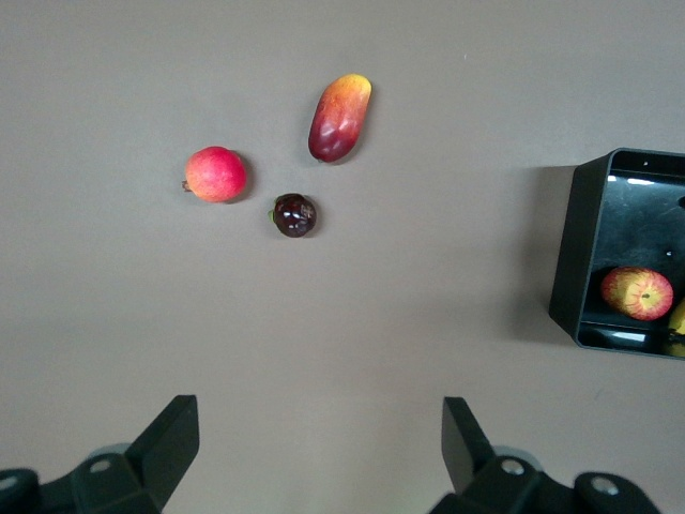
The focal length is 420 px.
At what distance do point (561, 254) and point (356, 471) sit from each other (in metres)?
0.456

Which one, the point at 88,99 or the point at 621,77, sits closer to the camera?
the point at 621,77

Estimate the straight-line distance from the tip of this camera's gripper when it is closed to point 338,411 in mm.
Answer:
512

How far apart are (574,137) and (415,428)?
0.483 meters

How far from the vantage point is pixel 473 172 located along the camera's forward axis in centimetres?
58.2

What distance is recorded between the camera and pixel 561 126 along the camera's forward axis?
567mm

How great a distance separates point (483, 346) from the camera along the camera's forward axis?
617 millimetres

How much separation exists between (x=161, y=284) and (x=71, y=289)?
0.483 feet

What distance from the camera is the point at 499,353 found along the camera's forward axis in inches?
24.28

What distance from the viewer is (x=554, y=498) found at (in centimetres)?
9.9

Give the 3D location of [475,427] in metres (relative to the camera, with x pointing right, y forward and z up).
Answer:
(0.039, 0.125, -0.050)

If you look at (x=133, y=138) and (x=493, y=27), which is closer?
(x=493, y=27)

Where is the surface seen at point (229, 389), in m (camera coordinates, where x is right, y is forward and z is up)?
(-0.184, 0.653, -0.201)

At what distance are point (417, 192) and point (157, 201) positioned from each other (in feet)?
1.260

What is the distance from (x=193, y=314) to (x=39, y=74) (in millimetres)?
414

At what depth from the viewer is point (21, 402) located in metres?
0.678

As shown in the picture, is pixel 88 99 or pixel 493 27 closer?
pixel 493 27

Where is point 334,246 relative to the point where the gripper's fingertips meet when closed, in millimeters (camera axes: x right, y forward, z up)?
(-6, 445, 84)

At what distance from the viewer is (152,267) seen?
63.2cm

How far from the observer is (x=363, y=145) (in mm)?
586

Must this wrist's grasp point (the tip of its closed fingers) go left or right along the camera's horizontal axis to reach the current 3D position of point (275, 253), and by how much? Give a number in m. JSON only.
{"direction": "left", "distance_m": 0.094}

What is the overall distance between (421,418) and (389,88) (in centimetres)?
49.0

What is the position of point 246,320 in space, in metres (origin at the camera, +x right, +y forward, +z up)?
(-0.152, 0.634, -0.090)

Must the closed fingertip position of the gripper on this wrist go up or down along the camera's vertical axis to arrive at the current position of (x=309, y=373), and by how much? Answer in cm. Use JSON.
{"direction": "down", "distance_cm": 11.0}

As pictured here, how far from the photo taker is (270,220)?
610mm
